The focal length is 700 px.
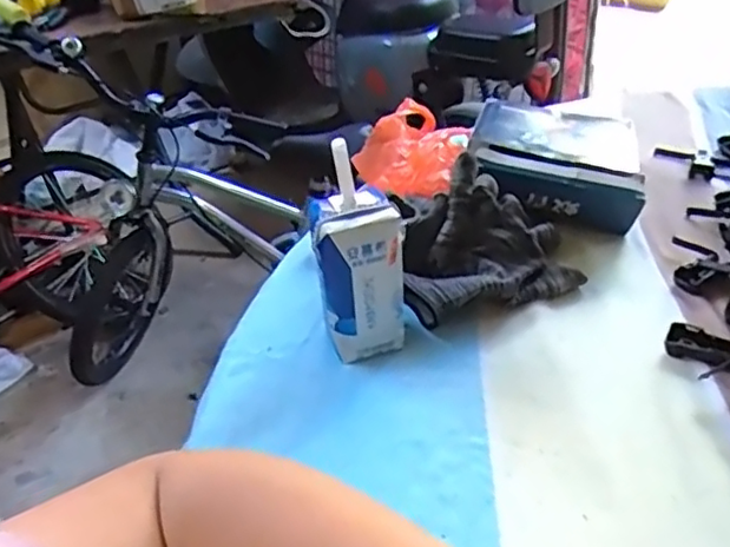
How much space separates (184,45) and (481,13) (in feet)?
3.793

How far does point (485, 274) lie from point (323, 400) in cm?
14.4

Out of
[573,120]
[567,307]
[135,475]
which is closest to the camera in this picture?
[135,475]

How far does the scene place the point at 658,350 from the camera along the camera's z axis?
0.457m

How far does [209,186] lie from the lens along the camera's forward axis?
1589 millimetres

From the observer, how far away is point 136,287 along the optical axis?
5.581 feet

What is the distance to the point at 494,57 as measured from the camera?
194.7cm

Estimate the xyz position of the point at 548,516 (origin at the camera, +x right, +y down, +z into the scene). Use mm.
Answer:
(93, 123, 355)

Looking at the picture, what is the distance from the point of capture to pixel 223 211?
1687 mm

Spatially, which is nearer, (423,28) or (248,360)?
(248,360)

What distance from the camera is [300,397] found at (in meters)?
0.434

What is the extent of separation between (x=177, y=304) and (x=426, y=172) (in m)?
1.545

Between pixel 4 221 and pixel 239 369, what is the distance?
1.675m

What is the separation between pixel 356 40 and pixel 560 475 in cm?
208.7

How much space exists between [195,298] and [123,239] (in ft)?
1.417

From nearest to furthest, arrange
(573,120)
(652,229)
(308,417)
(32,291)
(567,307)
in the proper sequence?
(308,417), (567,307), (652,229), (573,120), (32,291)

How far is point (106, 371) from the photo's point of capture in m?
1.716

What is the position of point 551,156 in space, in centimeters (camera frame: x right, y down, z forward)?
(15.5, -9.8, 58.3)

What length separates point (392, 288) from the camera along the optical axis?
17.13 inches

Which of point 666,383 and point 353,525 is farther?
point 666,383

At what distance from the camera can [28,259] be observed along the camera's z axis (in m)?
1.678

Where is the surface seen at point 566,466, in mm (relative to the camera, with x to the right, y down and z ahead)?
(110, 105, 382)

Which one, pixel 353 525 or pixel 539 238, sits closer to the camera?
pixel 353 525
